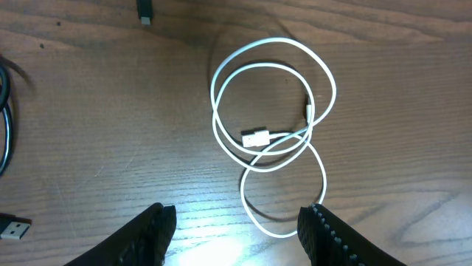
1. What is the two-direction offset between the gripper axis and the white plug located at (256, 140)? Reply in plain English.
It's 1.8 cm right and 3.3 cm down in the gripper's frame.
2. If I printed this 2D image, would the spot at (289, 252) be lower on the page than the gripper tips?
Yes.
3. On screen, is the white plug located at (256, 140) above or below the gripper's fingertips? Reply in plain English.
In the photo, the white plug located at (256, 140) is above the gripper's fingertips.
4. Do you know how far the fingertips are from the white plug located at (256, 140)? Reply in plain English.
Approximately 13.6 cm.
